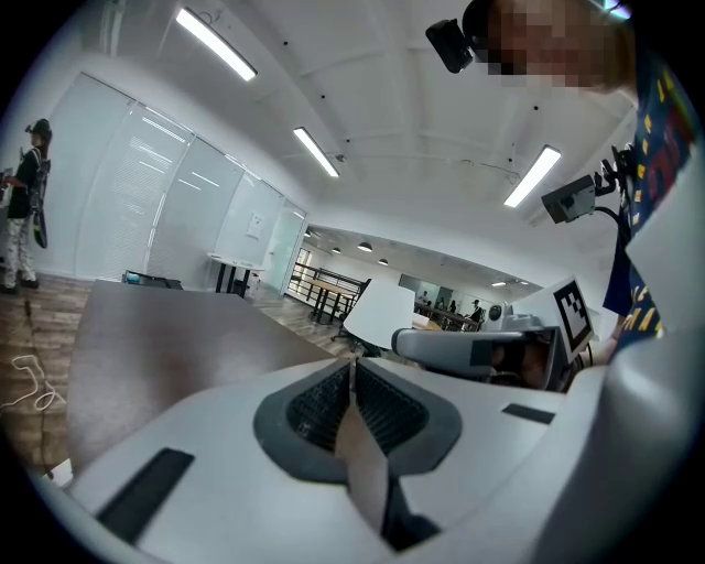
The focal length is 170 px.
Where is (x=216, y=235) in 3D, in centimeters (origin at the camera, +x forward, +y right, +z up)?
(230.2, -228.2, 74.2)

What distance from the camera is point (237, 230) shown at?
2.62 m

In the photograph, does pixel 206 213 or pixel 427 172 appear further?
pixel 427 172

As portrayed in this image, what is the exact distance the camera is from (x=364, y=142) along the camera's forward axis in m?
2.69

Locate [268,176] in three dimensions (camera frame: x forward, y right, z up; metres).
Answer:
(2.763, -1.642, 2.013)

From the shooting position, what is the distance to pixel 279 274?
4.00m

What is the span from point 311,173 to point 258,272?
8.831ft

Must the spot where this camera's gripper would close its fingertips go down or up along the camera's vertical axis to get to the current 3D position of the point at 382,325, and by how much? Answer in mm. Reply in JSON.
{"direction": "down", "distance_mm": 72}

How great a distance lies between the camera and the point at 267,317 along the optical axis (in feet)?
2.66

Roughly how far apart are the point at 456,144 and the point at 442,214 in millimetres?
1537

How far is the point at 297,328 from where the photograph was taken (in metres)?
2.49

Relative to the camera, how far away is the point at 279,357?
516 millimetres

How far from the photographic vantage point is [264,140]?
2.35 metres

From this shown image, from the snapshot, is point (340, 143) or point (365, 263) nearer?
point (340, 143)

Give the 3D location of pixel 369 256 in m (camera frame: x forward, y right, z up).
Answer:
(5.523, 0.590, 0.776)

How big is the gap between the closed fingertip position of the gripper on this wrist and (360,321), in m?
0.35

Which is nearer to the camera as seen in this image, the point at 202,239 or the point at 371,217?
the point at 202,239

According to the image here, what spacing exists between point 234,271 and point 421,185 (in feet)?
13.68

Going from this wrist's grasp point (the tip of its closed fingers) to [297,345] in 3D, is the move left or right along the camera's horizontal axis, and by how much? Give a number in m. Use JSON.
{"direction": "left", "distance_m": 0.236}

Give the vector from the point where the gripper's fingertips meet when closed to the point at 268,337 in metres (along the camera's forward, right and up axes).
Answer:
(0.509, -0.351, -0.187)

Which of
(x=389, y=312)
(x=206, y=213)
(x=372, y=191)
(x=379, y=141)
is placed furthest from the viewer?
(x=372, y=191)

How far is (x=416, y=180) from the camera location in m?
3.21

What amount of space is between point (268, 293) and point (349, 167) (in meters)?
3.60

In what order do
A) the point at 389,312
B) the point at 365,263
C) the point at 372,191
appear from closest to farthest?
the point at 389,312 → the point at 372,191 → the point at 365,263

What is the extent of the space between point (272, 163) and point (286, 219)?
128.7cm

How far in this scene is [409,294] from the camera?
49.0cm

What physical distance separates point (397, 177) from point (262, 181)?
9.338ft
